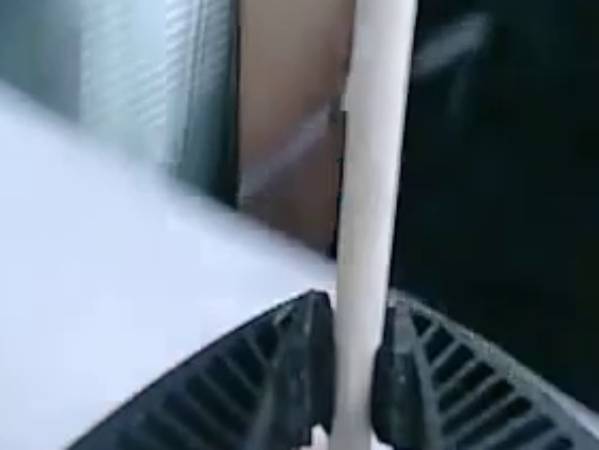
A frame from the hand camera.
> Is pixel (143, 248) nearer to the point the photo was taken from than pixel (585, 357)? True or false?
True.
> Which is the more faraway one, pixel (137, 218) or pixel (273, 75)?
pixel (273, 75)
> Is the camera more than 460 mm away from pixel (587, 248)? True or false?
True.
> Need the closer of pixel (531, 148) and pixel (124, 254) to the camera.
pixel (124, 254)
